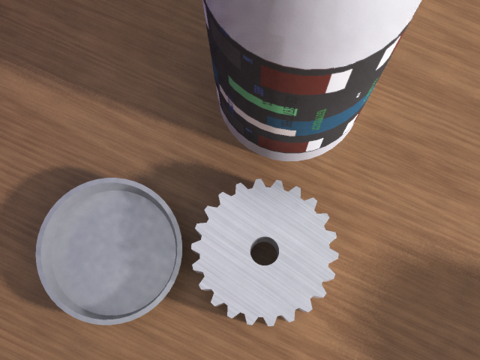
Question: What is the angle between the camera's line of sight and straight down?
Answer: 11°

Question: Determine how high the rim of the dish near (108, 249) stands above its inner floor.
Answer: 1 cm

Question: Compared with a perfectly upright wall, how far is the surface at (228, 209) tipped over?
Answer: 90°

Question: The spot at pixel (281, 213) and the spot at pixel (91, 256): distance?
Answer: 8 cm

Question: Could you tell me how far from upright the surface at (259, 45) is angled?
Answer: 0°

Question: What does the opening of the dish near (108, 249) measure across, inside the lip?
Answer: 5 cm

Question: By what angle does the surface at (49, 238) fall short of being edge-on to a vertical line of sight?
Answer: 11°

